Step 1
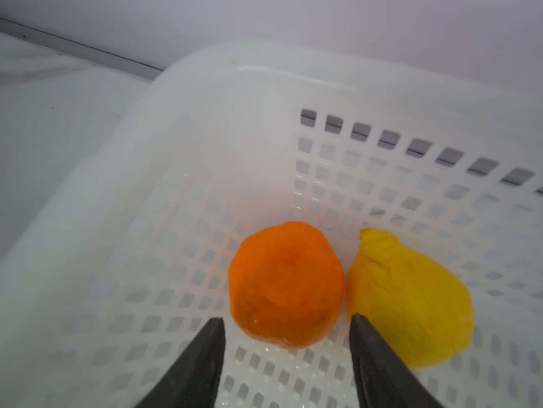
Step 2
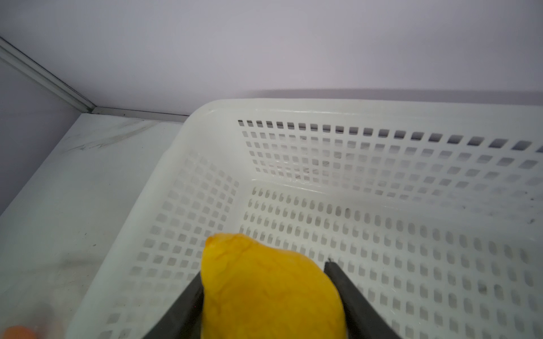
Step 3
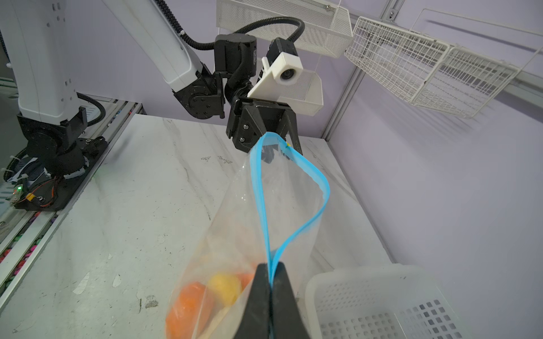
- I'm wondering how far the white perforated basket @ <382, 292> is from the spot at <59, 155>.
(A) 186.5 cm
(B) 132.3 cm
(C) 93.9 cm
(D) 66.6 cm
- (D)
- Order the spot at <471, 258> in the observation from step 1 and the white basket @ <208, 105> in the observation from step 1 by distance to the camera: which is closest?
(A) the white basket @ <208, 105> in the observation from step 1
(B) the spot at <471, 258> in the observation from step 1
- (A)
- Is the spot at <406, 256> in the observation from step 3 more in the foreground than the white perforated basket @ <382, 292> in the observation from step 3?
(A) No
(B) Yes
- (A)
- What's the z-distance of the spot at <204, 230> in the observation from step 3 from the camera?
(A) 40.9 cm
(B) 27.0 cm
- (A)
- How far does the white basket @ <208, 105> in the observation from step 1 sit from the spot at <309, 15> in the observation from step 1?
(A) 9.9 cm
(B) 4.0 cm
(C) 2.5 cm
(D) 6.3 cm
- (A)
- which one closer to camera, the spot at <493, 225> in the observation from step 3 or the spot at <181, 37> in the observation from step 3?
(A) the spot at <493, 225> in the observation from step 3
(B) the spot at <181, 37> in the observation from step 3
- (B)
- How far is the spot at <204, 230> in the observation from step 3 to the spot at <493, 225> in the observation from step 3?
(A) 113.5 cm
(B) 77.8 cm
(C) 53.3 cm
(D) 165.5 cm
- (C)
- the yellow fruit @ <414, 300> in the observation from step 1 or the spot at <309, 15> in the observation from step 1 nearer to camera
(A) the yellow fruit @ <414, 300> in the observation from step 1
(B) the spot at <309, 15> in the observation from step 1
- (A)
